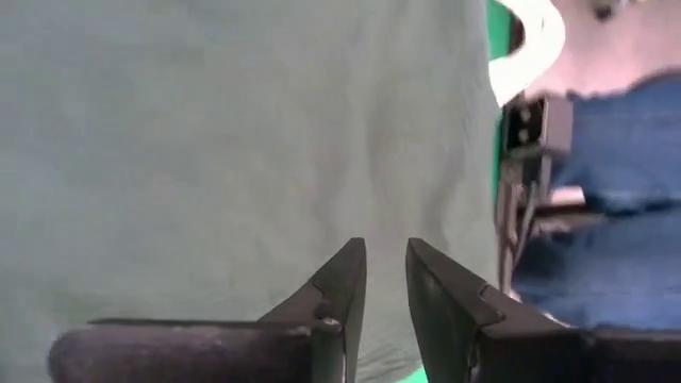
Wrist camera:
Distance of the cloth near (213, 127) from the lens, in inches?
10.2 inches

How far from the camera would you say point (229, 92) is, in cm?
26.4 centimetres

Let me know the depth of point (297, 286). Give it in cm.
26.1 centimetres

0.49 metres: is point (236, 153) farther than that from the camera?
nope

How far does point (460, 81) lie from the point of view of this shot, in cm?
30.6 centimetres

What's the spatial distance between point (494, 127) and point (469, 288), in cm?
26.2 centimetres

